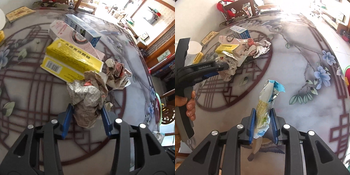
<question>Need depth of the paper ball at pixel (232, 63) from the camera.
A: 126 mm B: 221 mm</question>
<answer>B</answer>
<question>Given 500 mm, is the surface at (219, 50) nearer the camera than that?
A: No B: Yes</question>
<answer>B</answer>
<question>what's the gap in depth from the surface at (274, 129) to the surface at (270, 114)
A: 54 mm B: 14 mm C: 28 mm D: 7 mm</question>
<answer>C</answer>
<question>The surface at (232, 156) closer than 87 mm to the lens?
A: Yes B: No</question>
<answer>A</answer>
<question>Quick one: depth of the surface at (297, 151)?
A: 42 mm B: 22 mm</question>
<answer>A</answer>
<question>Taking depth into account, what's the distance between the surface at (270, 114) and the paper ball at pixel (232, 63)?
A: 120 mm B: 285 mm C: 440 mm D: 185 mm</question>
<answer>D</answer>
